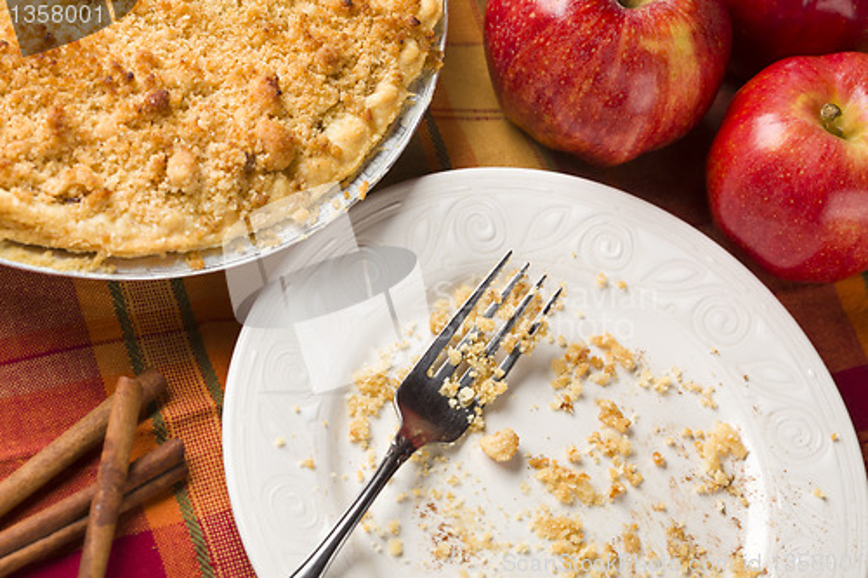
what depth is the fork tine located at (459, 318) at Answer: Approx. 44.9 centimeters
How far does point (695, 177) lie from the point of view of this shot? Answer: Approx. 49.8 centimeters
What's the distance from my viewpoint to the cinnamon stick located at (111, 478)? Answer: Approx. 43.0 centimeters
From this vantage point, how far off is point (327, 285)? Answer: Approx. 44.9 centimeters
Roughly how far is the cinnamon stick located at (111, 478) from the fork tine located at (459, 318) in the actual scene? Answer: Approx. 12.7 centimeters
